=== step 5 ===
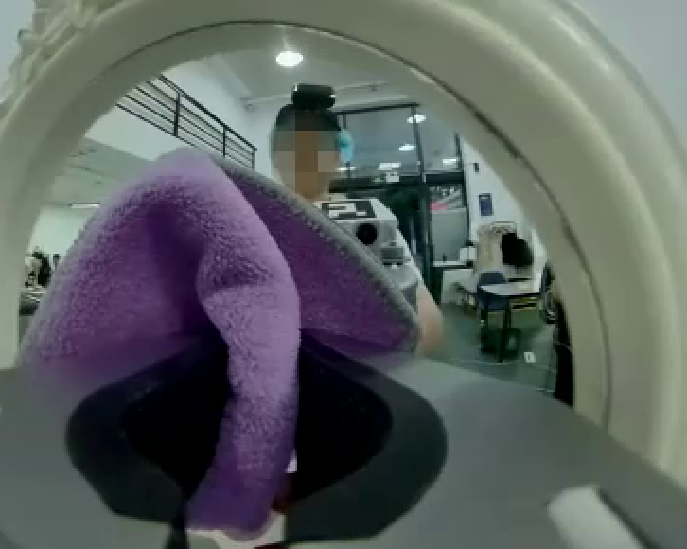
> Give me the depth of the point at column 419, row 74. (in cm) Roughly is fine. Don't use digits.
ten centimetres
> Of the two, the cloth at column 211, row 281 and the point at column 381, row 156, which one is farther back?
the point at column 381, row 156
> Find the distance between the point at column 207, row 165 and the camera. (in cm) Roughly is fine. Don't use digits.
eight centimetres
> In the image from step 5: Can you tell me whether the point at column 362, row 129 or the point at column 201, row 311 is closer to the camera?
the point at column 201, row 311
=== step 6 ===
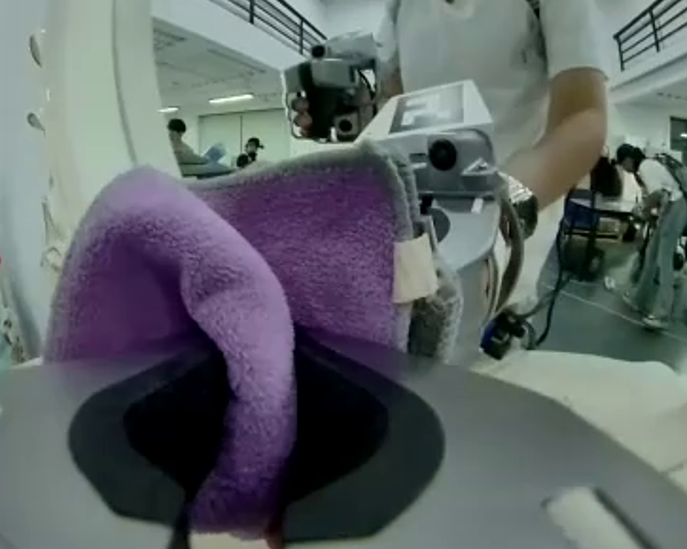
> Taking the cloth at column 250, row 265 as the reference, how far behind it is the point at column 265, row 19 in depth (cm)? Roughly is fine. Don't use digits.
two hundred eighty centimetres
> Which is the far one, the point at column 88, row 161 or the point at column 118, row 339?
the point at column 88, row 161
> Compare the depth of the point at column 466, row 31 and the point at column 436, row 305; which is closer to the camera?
the point at column 436, row 305
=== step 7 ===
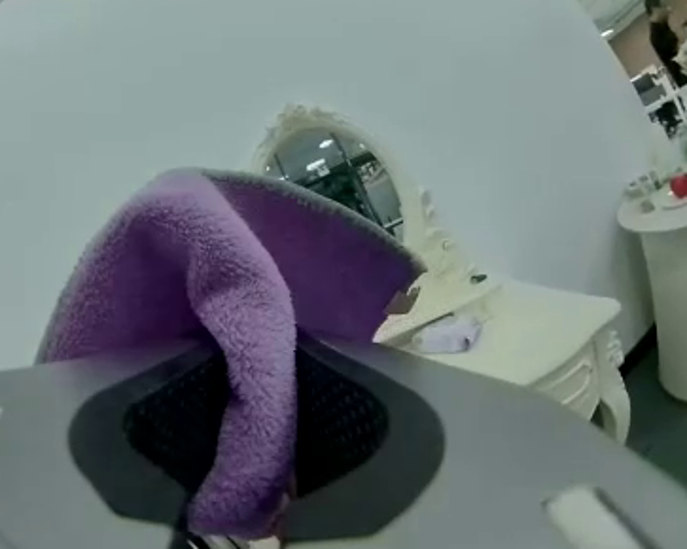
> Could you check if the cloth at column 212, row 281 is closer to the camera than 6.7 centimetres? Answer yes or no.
no
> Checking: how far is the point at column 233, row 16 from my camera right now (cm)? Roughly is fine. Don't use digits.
seventy-eight centimetres
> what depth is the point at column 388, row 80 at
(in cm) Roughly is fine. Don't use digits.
eighty-nine centimetres
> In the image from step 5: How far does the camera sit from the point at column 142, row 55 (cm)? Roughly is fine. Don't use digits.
eleven centimetres
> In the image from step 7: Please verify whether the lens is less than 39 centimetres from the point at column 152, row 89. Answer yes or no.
no
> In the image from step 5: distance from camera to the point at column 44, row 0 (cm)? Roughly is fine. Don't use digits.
six centimetres
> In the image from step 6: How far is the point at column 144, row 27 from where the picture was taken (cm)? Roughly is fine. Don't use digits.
eleven centimetres
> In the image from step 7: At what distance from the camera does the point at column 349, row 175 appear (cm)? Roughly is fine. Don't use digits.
ninety-four centimetres
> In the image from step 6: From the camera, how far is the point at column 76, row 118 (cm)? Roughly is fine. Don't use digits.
ten centimetres
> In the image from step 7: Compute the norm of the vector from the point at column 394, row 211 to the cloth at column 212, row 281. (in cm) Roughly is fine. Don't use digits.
ninety-four centimetres
